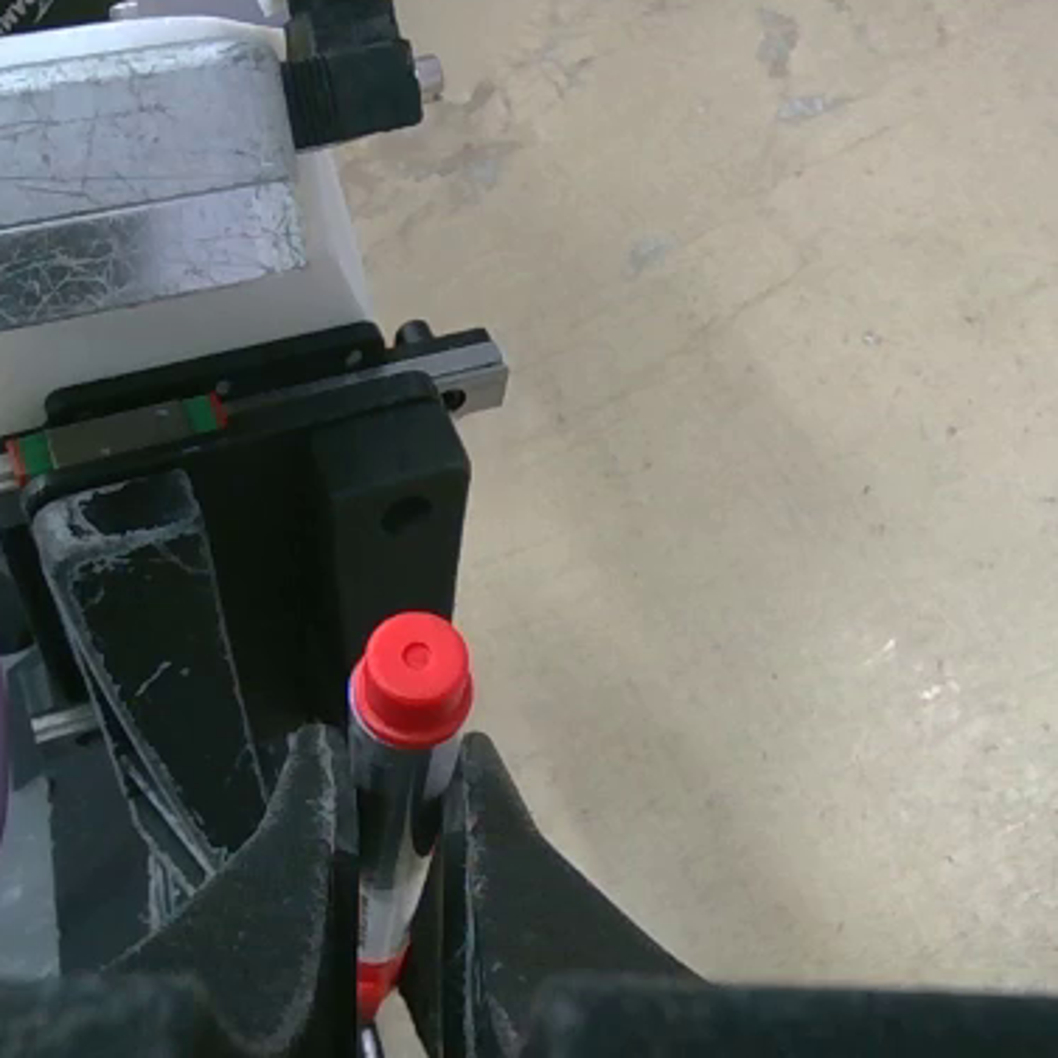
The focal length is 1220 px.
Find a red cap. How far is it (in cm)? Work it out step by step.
Position in the image: (408, 694)
Edges: (412, 613), (412, 747)
Size in the image = 747 - 613 = 134 px
Actual size ≈ 1.2 cm
Depth = focal length × actual size / size in the image = 1220 × 1.2 / 134 = 10.9 cm
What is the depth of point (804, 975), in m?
0.280
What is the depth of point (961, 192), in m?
0.355
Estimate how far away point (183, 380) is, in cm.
17.3
